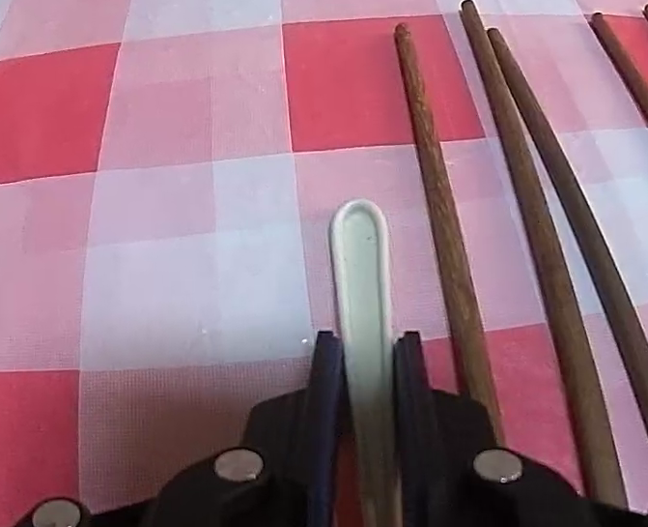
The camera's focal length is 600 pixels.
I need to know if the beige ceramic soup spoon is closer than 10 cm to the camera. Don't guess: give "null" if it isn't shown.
no

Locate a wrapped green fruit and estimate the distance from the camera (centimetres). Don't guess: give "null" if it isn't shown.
null

